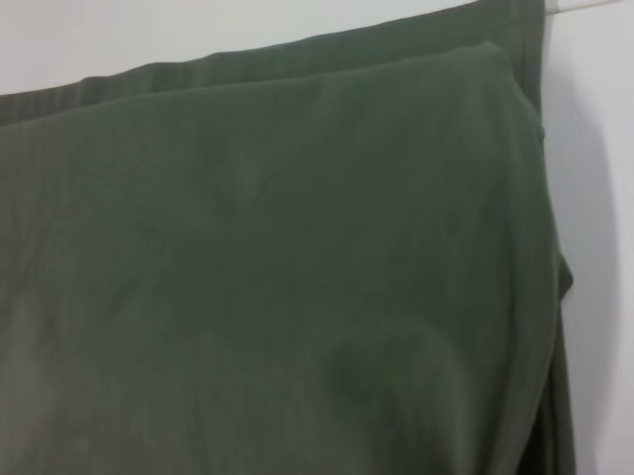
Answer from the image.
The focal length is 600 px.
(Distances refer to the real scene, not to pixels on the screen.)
(1) Length of the straight line joining pixel (564, 390) and pixel (580, 431)?
Solution: 1.4 centimetres
(2) Estimate how far from the lens pixel (564, 390) is.
A. 11.7 centimetres
B. 20.2 centimetres
C. 35.0 centimetres
Solution: B.
(3) So how far is pixel (292, 278) from pixel (225, 184)?
A. 6.4 centimetres
B. 10.0 centimetres
C. 24.1 centimetres
D. 15.5 centimetres
Solution: A.
(4) What's the depth to pixel (53, 69)?
A. 171.0 centimetres
B. 103.4 centimetres
C. 37.8 centimetres
D. 62.5 centimetres
Solution: C.
(5) Please determine how far apart pixel (53, 69) and pixel (175, 423) are.
A. 40.5 centimetres
B. 25.1 centimetres
Solution: B.
